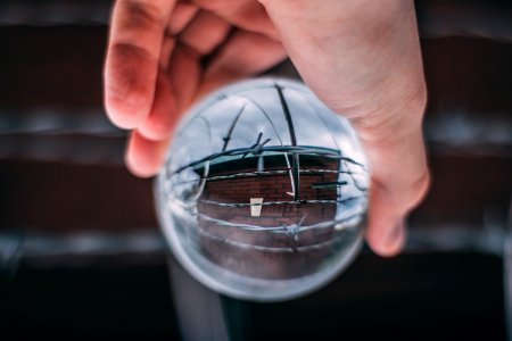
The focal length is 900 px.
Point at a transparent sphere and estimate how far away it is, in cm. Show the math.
Position in the image: (264, 190)
Opposite edges: (259, 78), (269, 299)
Span in the image = √((269 − 259)² + (299 − 78)²) = 221 px
Actual span ≈ 8.0 cm
Depth = focal length × actual span / span in the image = 900 × 8.0 / 221 = 32.6 cm
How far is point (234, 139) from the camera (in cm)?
31.9
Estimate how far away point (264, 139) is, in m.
0.316
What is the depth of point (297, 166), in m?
0.315
